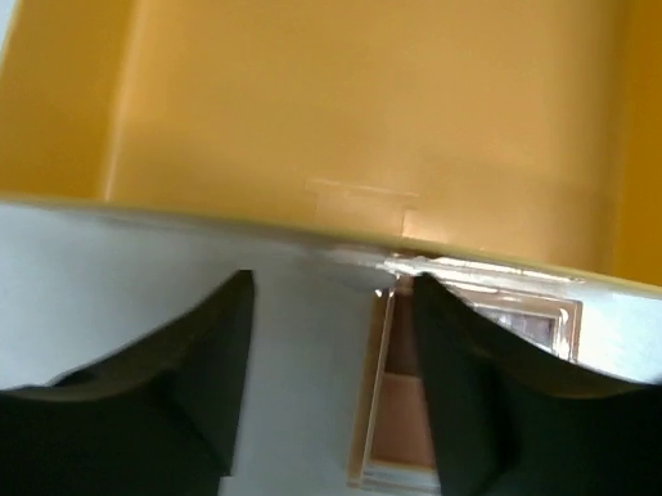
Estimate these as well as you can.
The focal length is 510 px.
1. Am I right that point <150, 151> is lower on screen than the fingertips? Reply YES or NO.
NO.
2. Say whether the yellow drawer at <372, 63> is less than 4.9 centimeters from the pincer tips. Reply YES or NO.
NO.
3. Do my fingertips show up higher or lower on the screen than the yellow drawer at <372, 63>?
Lower.
